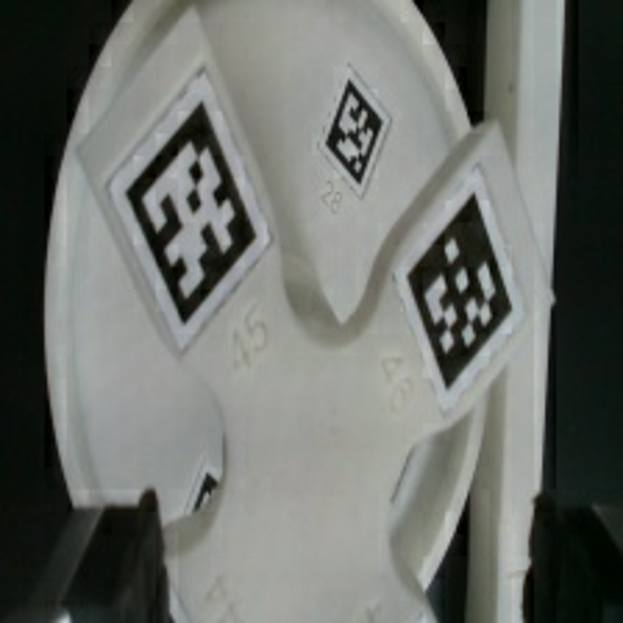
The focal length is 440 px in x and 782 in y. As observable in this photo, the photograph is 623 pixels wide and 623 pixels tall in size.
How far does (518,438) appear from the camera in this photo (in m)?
0.211

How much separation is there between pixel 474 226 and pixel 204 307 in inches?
2.58

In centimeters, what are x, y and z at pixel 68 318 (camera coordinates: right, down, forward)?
(-10.9, 0.3, 19.4)

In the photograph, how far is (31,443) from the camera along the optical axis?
0.207 m

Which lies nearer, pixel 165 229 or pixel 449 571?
pixel 165 229

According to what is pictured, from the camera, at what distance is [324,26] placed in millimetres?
204

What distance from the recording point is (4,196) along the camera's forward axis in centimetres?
19.5

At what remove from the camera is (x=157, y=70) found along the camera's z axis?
0.093 meters

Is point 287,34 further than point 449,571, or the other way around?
point 449,571

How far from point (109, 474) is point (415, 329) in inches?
6.45

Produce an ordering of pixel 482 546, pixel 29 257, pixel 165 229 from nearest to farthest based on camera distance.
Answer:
1. pixel 165 229
2. pixel 29 257
3. pixel 482 546

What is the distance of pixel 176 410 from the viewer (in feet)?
0.694

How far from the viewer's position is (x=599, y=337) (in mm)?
241

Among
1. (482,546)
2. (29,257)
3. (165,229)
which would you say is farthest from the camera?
(482,546)

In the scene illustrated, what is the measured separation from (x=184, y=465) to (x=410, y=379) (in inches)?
5.55

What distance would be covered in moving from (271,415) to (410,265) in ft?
0.129

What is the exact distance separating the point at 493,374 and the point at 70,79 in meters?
0.186

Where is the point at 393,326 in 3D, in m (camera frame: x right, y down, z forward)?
(0.019, 0.003, 0.107)

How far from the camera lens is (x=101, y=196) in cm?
9.5

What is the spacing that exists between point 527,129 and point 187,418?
0.174m

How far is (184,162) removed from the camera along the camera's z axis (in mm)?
96

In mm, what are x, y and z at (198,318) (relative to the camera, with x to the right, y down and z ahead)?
(-27, 2, 100)

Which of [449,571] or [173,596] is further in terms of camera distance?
[449,571]
